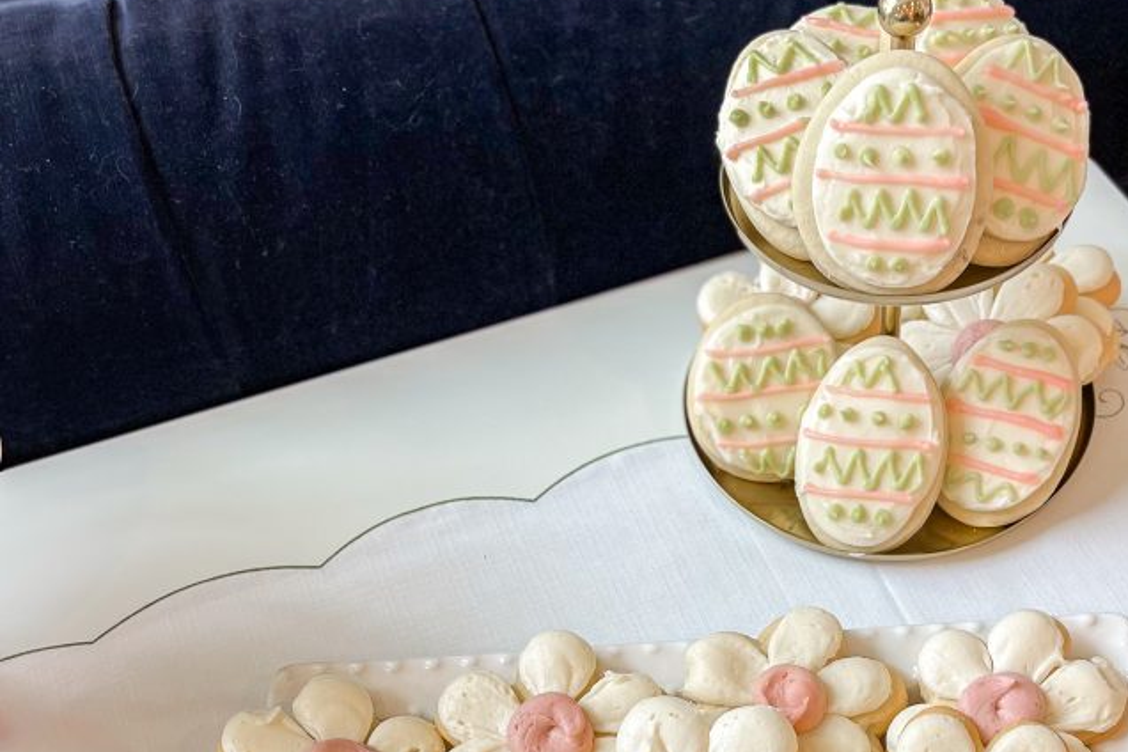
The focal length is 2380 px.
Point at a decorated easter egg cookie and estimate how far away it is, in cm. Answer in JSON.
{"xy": [893, 176], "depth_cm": 81.8}
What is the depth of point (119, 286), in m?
1.044
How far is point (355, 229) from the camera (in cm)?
107.2
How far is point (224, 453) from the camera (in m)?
1.001
